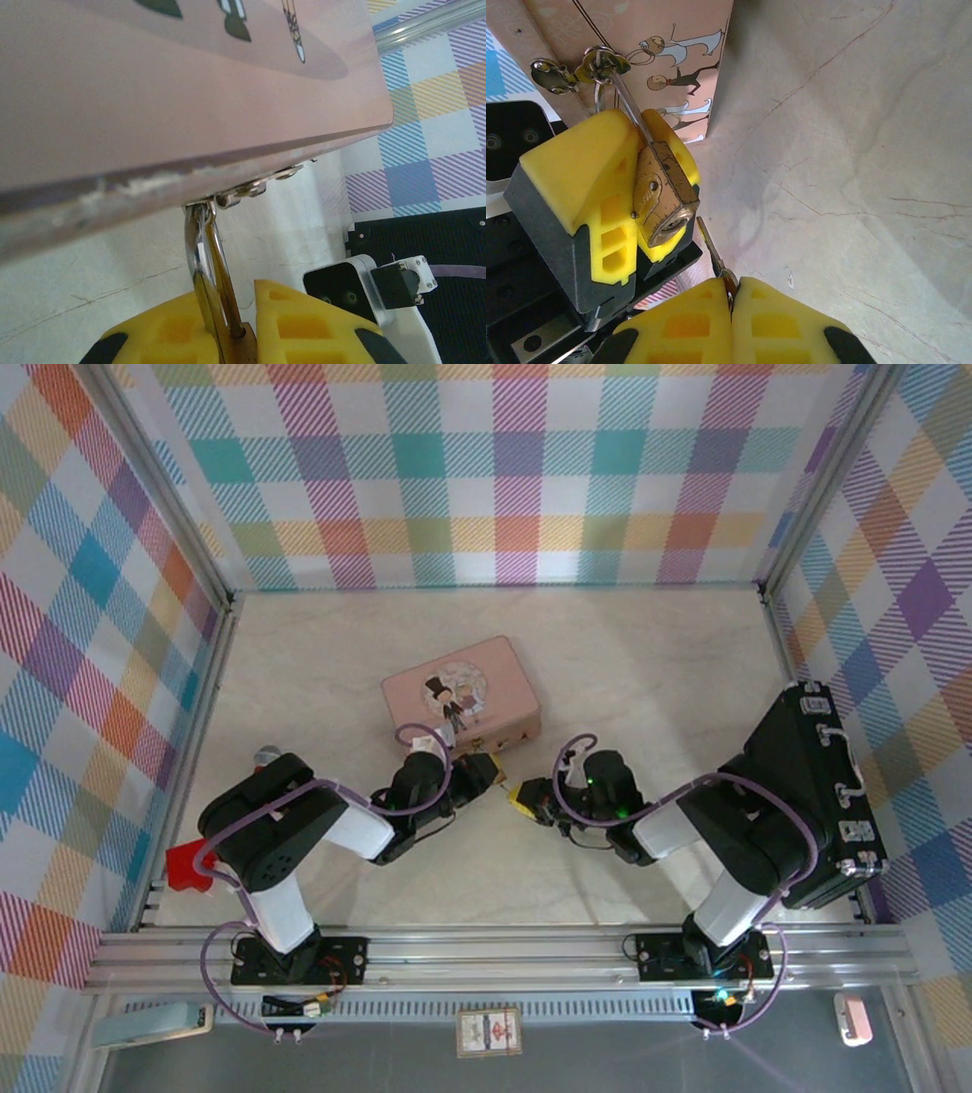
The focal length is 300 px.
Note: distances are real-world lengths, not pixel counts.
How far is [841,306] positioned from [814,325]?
67 millimetres

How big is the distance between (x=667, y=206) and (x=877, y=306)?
0.08 meters

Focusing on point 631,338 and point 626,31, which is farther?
point 626,31

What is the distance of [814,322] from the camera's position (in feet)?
0.21

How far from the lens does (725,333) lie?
0.06m

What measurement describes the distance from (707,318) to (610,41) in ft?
0.34

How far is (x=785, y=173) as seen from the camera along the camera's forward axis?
0.463ft

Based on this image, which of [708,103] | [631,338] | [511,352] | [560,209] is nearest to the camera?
[631,338]

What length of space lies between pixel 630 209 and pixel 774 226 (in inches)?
3.34

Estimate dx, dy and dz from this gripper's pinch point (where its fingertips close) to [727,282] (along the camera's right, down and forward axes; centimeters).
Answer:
(-0.1, -0.6, -0.6)

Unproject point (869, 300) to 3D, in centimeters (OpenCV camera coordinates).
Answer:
(5.1, 4.2, 10.6)

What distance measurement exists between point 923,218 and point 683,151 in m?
0.08

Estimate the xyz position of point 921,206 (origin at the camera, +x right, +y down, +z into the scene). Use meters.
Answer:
(0.053, 0.006, 0.079)

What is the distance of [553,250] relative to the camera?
0.336 feet

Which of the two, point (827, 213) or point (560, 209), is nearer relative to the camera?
point (560, 209)

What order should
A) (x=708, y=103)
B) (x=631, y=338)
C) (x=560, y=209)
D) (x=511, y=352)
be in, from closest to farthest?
(x=631, y=338) < (x=560, y=209) < (x=511, y=352) < (x=708, y=103)

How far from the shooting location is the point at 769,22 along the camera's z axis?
4.93 inches

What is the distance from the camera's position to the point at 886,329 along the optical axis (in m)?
0.10

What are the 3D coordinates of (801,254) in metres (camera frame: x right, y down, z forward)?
(0.036, 0.034, 0.143)

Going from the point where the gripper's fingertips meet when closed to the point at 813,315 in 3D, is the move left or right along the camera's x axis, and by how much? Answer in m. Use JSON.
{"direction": "right", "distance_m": 0.019}

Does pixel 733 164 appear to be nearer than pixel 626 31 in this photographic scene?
No

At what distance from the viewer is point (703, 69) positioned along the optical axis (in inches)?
5.99

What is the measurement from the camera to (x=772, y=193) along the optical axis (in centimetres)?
15.6

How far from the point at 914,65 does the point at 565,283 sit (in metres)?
0.13

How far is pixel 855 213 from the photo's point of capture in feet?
0.34

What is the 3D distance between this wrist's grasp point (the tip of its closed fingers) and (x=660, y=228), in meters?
0.03

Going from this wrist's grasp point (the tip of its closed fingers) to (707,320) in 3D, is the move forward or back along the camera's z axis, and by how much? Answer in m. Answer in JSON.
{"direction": "back", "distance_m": 0.024}
